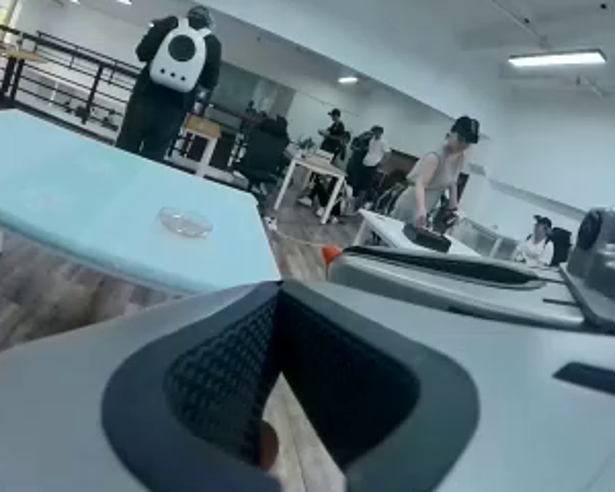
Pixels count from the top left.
Where in the image do you see the plate, and how far from the camera (in metres)? If something is missing from the image, reply "missing". (183, 224), 0.81 meters
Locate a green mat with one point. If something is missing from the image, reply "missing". missing
